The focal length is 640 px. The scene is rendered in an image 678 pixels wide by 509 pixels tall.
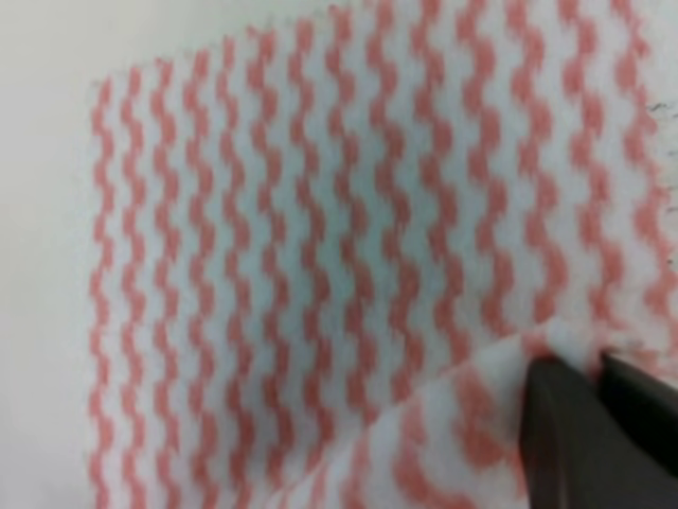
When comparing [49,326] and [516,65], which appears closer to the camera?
[516,65]

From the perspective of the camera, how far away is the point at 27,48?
0.853ft

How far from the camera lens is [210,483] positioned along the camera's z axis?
0.637 feet

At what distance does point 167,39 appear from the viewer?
0.23m

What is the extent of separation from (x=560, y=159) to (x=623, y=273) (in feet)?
0.11

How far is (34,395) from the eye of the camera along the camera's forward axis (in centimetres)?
23.8

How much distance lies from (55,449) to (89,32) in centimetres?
15.5

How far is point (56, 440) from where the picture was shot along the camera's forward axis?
0.759 ft

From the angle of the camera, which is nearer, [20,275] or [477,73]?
[477,73]

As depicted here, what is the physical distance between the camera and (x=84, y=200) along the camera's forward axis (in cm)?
23.7

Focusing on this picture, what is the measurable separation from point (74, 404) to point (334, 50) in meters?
0.15

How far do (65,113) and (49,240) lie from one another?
0.05 metres

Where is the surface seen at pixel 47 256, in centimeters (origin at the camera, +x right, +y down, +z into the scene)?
(-10.5, -0.7, 24.4)

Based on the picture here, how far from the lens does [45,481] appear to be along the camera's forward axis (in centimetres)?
23.0

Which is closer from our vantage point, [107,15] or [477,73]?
[477,73]

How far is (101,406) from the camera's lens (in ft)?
0.74

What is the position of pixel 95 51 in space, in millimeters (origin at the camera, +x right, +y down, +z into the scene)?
(-88, -84, 246)

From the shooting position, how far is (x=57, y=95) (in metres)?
0.25

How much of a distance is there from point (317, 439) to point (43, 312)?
0.409 feet

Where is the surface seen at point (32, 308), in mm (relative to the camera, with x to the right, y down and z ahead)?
(-110, 13, 244)

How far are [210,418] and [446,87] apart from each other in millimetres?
120
